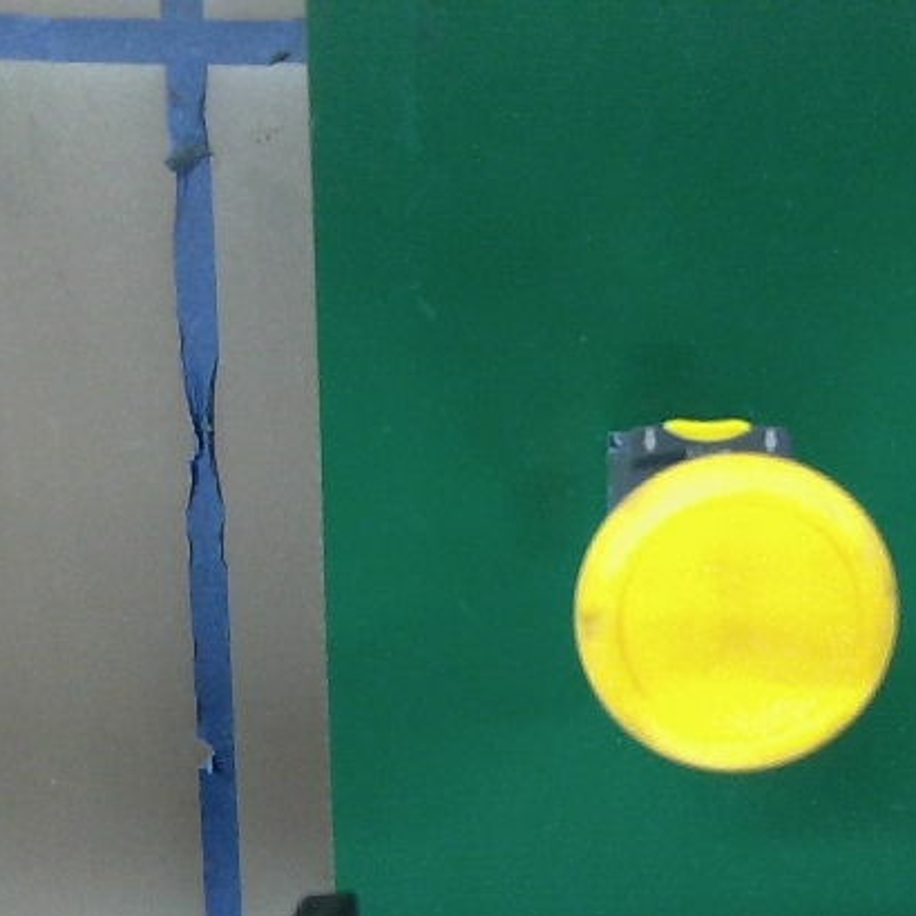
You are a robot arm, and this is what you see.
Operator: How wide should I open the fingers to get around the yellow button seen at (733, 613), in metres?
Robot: 0.047 m
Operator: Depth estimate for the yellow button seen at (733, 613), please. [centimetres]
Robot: 14.8 cm
